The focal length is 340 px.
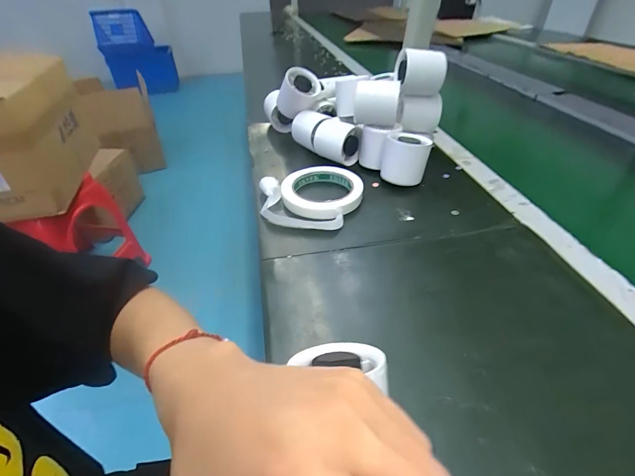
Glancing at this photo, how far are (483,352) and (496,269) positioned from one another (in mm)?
100

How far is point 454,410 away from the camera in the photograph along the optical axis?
0.235m

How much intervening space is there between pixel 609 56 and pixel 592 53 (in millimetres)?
45

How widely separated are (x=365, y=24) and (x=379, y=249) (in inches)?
61.42

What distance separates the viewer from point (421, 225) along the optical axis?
1.302 ft

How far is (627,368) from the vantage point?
259 millimetres

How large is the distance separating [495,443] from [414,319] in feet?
0.333

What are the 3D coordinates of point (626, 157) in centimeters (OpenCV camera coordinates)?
(75.0, -19.5, 82.1)

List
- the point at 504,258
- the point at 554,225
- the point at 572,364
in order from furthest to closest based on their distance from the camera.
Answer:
the point at 554,225, the point at 504,258, the point at 572,364

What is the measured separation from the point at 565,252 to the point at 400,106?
287 mm

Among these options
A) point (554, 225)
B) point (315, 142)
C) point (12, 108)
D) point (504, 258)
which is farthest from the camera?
point (12, 108)

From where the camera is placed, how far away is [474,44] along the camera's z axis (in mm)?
1274

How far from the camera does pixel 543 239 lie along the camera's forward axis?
0.374 m

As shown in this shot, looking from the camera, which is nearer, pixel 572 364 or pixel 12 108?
pixel 572 364

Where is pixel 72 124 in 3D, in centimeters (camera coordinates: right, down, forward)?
(-72.4, -33.6, 99.9)

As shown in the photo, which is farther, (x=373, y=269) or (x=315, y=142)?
(x=315, y=142)

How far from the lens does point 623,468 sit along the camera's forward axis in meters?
0.206

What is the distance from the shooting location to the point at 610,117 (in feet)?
2.127

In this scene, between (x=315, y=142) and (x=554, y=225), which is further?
(x=315, y=142)

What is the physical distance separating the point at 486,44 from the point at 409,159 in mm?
1200

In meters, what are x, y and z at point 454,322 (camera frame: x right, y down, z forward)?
(0.117, 0.072, 0.287)

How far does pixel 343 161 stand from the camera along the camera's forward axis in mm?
498

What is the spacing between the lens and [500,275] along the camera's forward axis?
0.326 metres
